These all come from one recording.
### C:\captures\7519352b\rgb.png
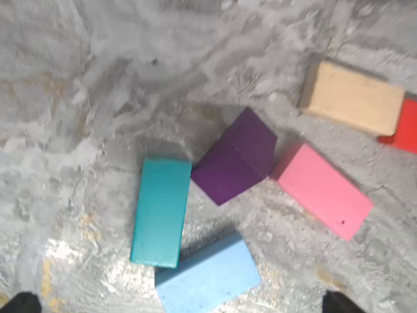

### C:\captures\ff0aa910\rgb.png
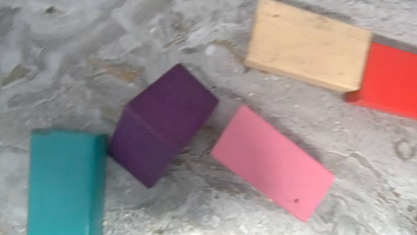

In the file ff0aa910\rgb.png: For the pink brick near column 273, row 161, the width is 29 millimeters.
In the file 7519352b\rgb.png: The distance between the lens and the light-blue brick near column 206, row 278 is 185 millimeters.
